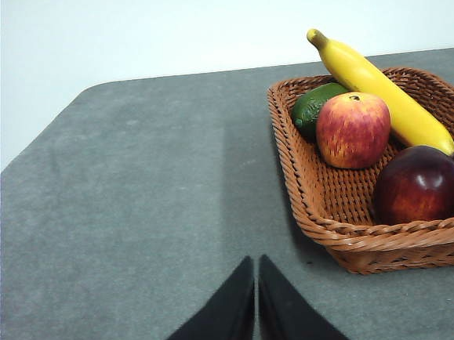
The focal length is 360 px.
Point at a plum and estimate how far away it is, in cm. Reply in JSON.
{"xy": [418, 186], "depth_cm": 24.5}
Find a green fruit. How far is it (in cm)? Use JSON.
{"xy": [314, 107], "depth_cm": 37.8}
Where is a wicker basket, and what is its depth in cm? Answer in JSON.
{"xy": [329, 204], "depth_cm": 31.4}
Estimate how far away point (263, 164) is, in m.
0.395
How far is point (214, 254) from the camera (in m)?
0.288
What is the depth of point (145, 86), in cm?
66.0
